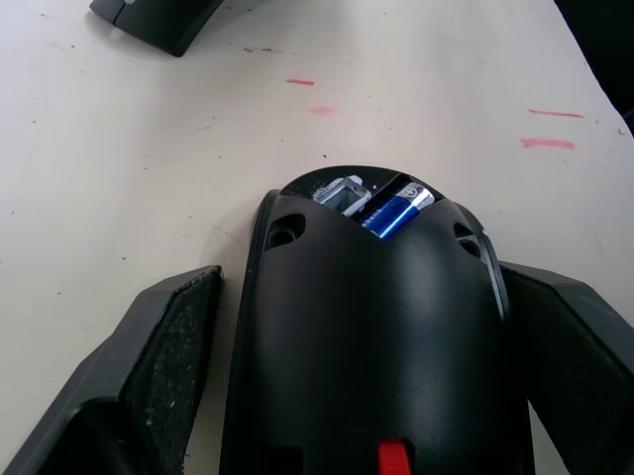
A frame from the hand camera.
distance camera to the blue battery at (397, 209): 10 centimetres
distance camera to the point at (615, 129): 16 centimetres
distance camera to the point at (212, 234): 11 centimetres
